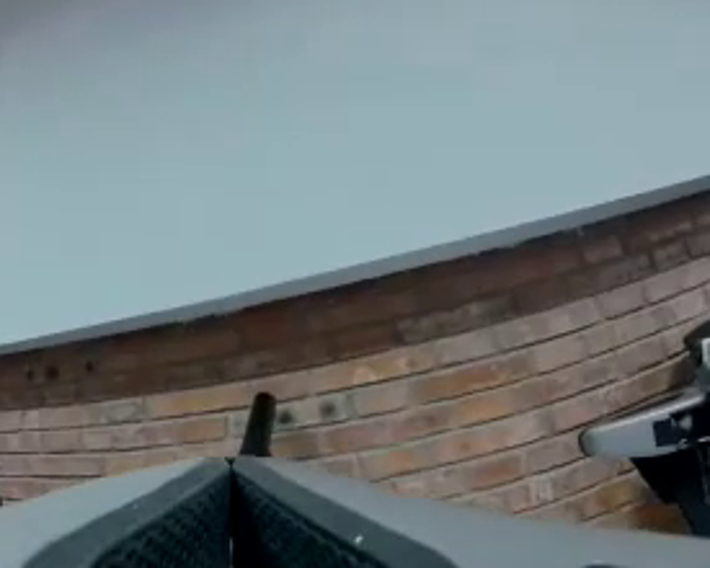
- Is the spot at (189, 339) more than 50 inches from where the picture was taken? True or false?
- False.
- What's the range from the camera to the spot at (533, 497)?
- ~71.6 centimeters.
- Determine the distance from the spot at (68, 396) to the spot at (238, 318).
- ~47.9 centimeters.
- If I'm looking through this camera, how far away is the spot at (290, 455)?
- ~73.4 centimeters.
